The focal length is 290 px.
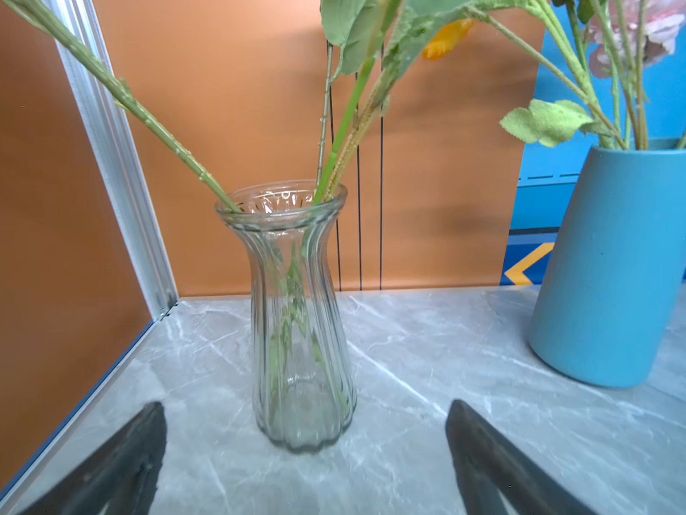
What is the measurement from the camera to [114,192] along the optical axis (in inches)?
16.28

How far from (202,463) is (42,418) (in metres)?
0.24

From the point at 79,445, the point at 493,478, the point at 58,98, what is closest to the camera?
the point at 493,478

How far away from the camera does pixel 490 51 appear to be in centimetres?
40.5

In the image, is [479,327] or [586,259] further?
[479,327]

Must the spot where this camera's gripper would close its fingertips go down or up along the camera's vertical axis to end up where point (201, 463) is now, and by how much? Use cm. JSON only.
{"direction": "down", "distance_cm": 12.9}

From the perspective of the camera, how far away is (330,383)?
25.9cm

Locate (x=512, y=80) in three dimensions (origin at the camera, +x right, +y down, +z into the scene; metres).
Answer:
(0.225, -0.225, 0.419)

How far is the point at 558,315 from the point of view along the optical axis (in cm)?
33.0

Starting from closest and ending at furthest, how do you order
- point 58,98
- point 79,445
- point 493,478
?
point 493,478 → point 79,445 → point 58,98

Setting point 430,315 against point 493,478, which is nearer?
point 493,478

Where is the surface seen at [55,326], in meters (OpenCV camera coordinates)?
(-0.367, 0.082, 0.323)

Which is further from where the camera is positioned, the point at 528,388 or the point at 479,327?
the point at 479,327

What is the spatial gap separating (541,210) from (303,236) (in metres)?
0.45

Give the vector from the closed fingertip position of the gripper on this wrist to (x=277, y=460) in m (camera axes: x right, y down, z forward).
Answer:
(-0.048, 0.123, 0.166)

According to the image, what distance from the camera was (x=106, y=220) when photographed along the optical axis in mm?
408

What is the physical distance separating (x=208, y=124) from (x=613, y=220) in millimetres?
487

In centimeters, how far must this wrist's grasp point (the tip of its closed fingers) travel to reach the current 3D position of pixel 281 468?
20.8

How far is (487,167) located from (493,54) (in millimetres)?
138

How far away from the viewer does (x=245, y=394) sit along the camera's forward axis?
0.32m

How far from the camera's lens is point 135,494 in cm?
6.9

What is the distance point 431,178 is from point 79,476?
0.48m

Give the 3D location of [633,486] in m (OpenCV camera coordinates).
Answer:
(0.216, 0.162, 0.253)

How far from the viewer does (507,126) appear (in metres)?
0.28

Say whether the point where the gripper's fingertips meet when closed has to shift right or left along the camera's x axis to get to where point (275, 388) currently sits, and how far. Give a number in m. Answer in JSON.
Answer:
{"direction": "left", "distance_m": 0.047}

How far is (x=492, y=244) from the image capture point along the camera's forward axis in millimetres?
515

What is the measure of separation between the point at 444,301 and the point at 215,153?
42.1 cm
